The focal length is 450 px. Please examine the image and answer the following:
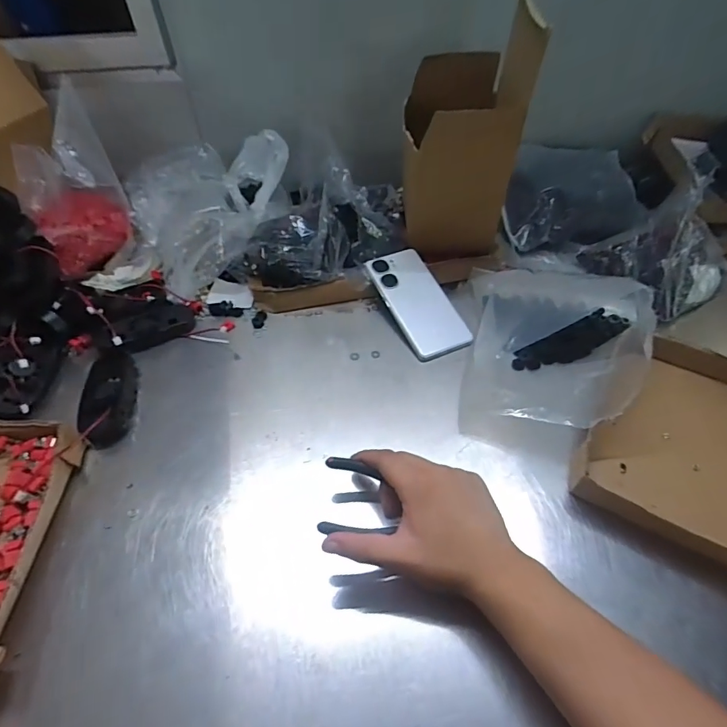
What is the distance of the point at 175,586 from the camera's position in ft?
1.192

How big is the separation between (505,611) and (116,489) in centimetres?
35.7

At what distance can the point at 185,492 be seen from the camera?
0.418 metres

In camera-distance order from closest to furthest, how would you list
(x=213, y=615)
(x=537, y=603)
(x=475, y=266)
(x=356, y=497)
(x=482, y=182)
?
(x=537, y=603)
(x=213, y=615)
(x=356, y=497)
(x=482, y=182)
(x=475, y=266)

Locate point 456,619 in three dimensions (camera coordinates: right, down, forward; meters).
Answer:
(0.072, 0.198, 0.344)

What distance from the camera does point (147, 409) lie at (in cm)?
48.9

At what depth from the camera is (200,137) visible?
0.708 meters

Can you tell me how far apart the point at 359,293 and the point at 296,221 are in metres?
0.151

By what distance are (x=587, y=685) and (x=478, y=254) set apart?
0.506 m

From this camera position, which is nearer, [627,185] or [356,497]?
[356,497]

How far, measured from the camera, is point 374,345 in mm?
548

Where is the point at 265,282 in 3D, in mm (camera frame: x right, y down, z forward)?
(-138, -114, 624)

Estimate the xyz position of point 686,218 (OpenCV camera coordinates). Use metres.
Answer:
(0.374, -0.168, 0.516)

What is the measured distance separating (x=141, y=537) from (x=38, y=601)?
83 mm

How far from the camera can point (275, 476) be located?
432 millimetres

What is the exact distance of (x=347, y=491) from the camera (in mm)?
443

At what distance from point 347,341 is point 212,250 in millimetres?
230

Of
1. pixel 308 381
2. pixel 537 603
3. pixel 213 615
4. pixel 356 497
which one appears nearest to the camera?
pixel 537 603

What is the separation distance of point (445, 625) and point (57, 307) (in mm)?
549

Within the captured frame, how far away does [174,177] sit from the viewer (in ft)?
2.360

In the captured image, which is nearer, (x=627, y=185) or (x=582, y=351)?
(x=582, y=351)

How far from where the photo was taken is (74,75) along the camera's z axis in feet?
2.006
